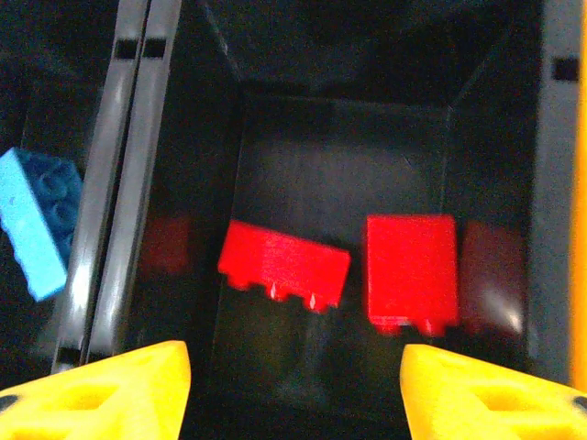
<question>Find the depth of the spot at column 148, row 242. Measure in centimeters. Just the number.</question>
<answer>10.0</answer>
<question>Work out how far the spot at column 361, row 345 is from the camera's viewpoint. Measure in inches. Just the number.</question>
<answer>6.2</answer>
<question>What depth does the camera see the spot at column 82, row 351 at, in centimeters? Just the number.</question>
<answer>9.2</answer>
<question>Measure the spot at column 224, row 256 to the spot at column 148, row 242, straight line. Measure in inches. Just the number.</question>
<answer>1.6</answer>
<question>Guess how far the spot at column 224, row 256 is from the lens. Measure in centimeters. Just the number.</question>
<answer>13.7</answer>
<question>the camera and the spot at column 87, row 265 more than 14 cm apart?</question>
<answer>no</answer>
